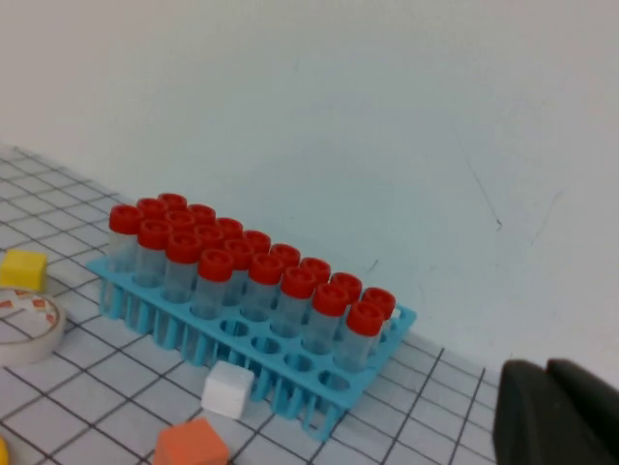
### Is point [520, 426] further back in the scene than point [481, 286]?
Nope

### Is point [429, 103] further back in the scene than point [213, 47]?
Nope

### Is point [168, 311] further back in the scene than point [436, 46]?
Nope

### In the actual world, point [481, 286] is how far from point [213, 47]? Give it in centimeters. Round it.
Approx. 40 cm

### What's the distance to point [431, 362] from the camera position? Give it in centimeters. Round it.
Approx. 61 cm

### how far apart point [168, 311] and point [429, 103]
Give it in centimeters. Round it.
Approx. 32 cm

